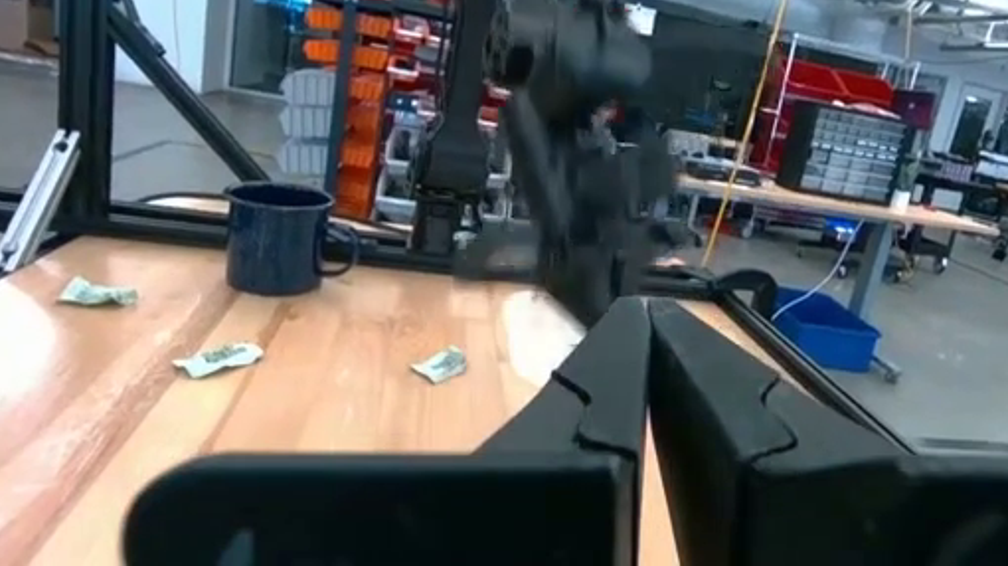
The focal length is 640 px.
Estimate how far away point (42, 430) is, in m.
0.364
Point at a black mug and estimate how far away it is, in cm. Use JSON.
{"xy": [281, 212], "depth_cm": 58.3}
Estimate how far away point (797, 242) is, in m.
4.776
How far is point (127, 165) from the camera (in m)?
3.292
